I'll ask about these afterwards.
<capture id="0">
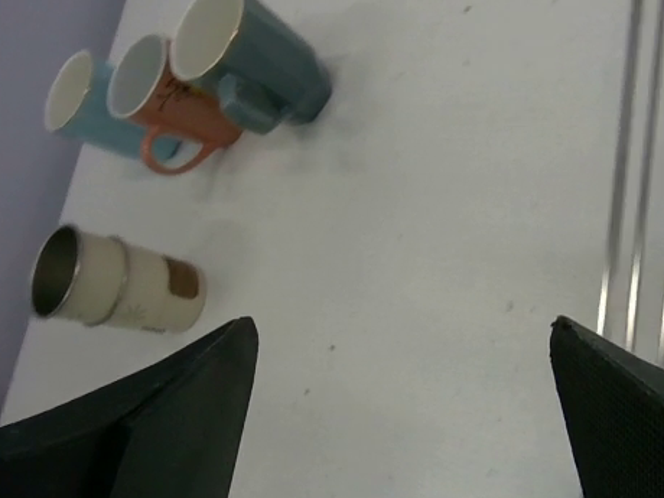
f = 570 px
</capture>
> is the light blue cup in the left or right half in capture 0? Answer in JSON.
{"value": "left"}
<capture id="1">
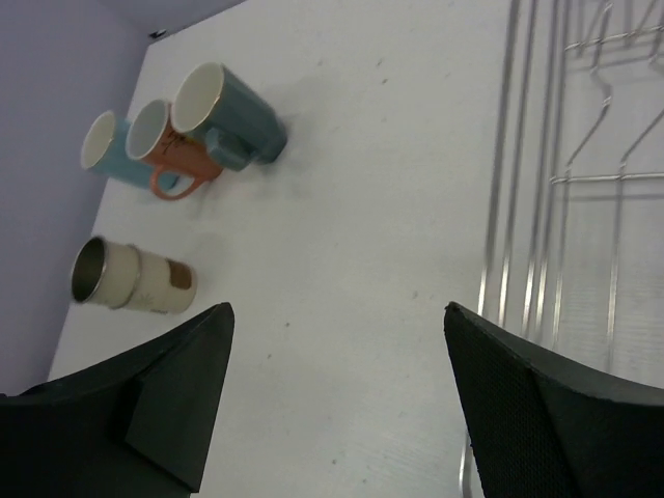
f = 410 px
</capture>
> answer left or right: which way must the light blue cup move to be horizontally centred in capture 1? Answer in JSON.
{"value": "right"}
